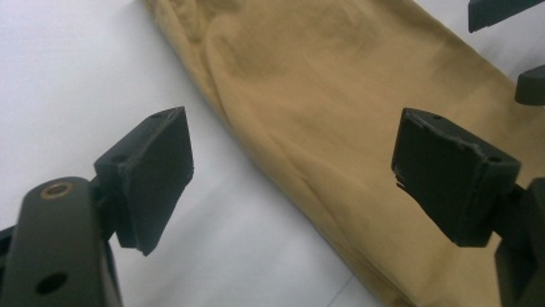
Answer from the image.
estimated depth of pixel (467, 69) (cm): 19.1
extra camera distance pixel (12, 190) compared to pixel (511, 276) (cm): 6.8
pixel (79, 67)/pixel (383, 262) farther from lens: pixel (79, 67)
farther item, pixel (102, 73) vs pixel (306, 291): pixel (102, 73)
